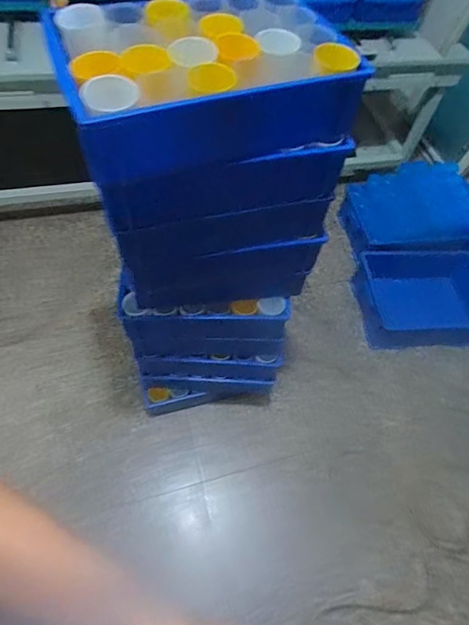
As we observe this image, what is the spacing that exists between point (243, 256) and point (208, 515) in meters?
0.804

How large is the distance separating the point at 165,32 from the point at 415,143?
151.8cm

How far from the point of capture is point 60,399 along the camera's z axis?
1339mm

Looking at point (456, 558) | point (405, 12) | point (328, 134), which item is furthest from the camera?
point (405, 12)

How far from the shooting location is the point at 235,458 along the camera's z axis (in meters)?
1.295

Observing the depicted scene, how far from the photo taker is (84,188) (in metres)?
1.547

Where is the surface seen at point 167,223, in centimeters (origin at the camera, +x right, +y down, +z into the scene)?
(-10.6, -14.2, 65.5)

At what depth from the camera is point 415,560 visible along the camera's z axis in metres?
1.177

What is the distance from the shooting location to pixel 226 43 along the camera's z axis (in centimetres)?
54.4

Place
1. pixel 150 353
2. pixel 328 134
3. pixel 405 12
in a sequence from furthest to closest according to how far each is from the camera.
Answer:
pixel 405 12 → pixel 150 353 → pixel 328 134

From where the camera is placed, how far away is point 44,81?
1140mm

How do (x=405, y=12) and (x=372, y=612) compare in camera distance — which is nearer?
(x=372, y=612)

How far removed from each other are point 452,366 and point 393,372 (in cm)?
22.3

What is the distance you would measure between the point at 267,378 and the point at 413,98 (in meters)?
1.530

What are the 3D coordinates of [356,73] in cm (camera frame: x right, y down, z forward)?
(16.2, -31.7, 53.2)

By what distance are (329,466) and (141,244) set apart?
95.1cm

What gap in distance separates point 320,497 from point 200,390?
1.531 ft

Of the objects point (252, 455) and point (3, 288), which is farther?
point (3, 288)

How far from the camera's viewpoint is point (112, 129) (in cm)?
46.9

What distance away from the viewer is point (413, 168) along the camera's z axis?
1.594 m

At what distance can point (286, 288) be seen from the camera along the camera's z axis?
0.941m

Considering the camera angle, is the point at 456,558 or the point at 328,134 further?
the point at 456,558

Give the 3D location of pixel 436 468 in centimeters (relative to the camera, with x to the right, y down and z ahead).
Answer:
(62.3, 47.7, 130.9)
